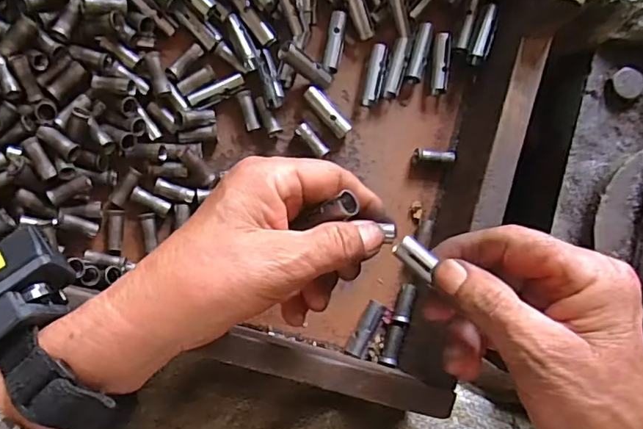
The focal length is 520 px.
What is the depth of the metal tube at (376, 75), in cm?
33.8
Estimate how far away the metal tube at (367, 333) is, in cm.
33.3
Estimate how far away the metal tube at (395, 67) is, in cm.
33.7
